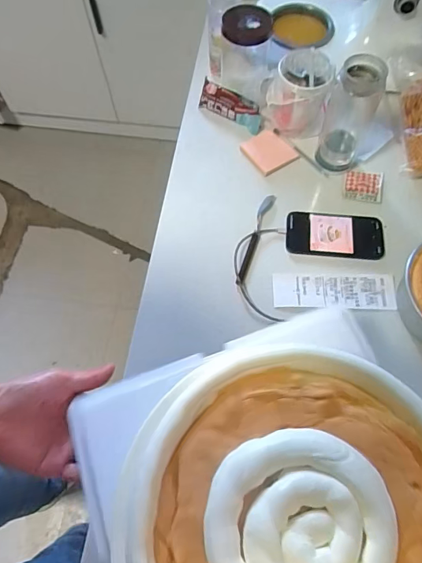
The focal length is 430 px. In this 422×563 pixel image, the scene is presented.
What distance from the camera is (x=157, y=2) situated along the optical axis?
1.29m

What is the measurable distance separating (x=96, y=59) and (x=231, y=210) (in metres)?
1.14

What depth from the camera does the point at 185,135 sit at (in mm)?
763

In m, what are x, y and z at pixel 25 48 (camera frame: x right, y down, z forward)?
(-0.642, -0.810, 1.487)

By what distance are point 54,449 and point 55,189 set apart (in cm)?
163.2

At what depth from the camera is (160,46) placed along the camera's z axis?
1.43 meters

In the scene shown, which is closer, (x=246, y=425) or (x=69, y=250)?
(x=246, y=425)

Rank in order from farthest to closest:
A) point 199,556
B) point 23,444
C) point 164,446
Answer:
point 23,444
point 164,446
point 199,556

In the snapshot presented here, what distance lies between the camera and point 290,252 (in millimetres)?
661

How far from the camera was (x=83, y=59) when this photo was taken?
4.928ft

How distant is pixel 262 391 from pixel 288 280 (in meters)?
0.38

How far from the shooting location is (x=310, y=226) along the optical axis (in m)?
0.67

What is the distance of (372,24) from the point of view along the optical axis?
0.77 metres

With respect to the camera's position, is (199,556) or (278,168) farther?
(278,168)

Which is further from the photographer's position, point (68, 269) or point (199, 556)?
point (68, 269)

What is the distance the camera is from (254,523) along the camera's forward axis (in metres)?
0.24

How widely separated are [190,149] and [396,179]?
354mm

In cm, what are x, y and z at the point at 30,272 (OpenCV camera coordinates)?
(-65.2, -3.4, 156.4)

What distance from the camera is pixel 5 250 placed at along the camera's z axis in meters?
1.60

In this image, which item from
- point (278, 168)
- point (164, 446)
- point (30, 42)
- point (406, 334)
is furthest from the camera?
point (30, 42)

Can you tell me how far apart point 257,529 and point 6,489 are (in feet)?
2.15

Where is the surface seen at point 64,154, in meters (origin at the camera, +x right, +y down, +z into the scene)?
(-0.619, -0.540, 1.821)

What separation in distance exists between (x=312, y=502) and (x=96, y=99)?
170.4cm
